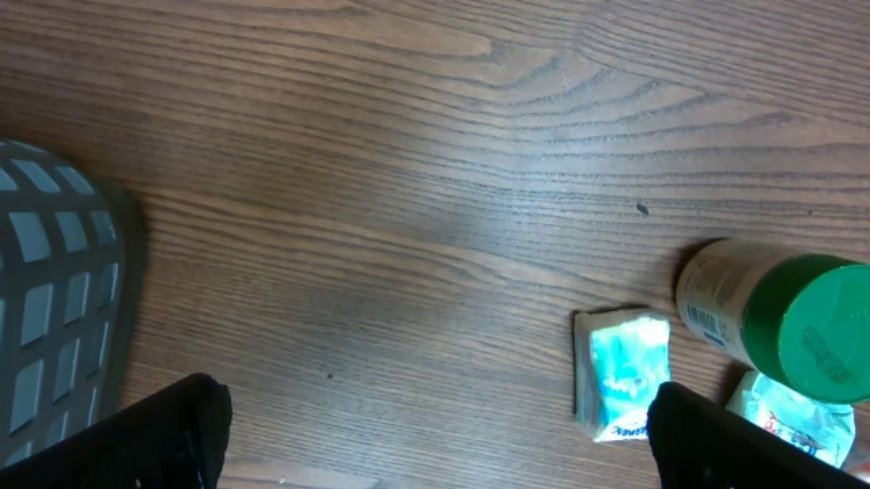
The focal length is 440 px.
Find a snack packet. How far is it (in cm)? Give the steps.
Pixel: (620, 337)
Edge pixels: (621, 311), (623, 439)
Size in the image = sqrt((623 - 621)^2 + (439 - 311)^2) = 128 px
Real size: about 7.5 cm
Distance = focal length * real size / size in the image = 440 * 7.5 / 128 = 25.8 cm
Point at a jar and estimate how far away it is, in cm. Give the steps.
Pixel: (771, 298)
Edge pixels: (766, 375), (791, 248)
Size in the image = sqrt((791 - 766)^2 + (375 - 248)^2) = 129 px
Real size: about 6.2 cm
Distance = focal length * real size / size in the image = 440 * 6.2 / 129 = 21.1 cm
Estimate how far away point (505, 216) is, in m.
0.267
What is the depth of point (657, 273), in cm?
27.4
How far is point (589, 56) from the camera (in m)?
0.255
